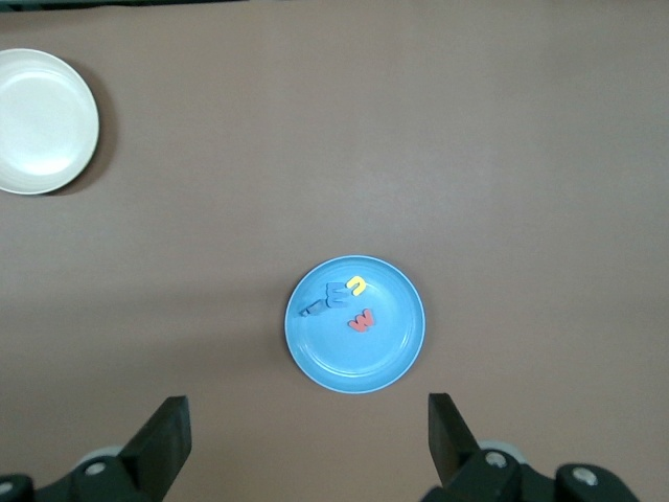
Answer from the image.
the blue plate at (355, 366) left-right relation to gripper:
Right.
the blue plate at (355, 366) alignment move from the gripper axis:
0.042 metres right / 0.154 metres down.
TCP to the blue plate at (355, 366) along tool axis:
0.409 metres.
